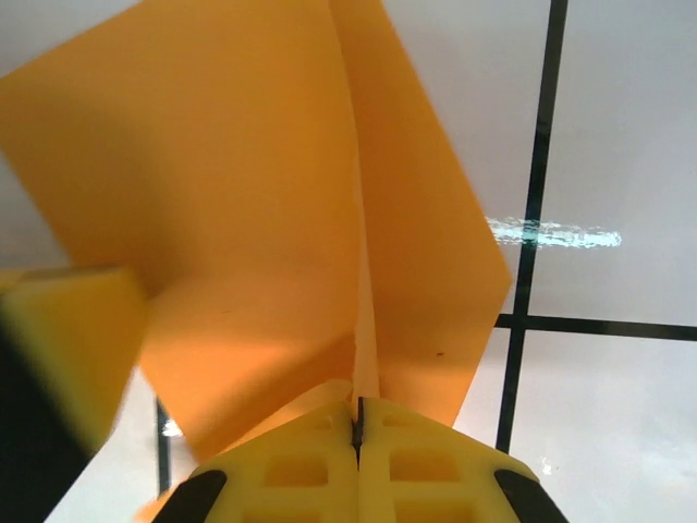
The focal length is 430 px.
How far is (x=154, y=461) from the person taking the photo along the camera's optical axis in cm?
13.0

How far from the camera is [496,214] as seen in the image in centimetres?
11.0

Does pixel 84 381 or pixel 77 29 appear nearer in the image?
pixel 84 381

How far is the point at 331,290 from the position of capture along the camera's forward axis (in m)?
0.113

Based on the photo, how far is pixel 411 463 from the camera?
0.071 m

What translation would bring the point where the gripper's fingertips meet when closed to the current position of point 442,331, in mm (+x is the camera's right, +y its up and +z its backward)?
(23, 17, -22)

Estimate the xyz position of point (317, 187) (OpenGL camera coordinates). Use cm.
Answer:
(-0.8, 2.0, -10.9)

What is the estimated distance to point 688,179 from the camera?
0.345 feet

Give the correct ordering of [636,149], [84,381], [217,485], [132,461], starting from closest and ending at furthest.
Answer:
[217,485] → [84,381] → [636,149] → [132,461]

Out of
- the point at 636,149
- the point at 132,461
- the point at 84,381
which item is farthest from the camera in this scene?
the point at 132,461

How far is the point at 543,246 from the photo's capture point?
11.1 centimetres

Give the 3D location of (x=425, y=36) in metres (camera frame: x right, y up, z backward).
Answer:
(0.019, 0.056, -0.103)

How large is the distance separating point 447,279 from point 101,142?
0.318ft

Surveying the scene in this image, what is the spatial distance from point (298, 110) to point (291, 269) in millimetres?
40

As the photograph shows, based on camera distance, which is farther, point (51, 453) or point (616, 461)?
point (616, 461)

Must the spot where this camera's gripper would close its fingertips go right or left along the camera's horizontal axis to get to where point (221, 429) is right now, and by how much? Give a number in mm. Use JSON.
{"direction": "left", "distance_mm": 39}

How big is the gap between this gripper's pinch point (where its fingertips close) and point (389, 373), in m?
0.026

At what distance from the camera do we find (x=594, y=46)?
10.1 cm

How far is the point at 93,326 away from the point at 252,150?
0.054 metres

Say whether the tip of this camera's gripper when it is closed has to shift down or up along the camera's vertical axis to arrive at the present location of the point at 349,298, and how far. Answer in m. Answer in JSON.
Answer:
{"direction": "up", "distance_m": 0.026}

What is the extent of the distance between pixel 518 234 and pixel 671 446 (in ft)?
0.243

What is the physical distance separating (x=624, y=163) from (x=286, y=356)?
9.9 cm

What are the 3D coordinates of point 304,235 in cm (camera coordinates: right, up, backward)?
(-1.1, 0.8, -11.1)

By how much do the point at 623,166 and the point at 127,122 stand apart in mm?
126

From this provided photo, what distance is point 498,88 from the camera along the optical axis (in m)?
0.104

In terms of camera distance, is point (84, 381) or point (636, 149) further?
point (636, 149)

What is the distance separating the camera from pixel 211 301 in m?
0.116
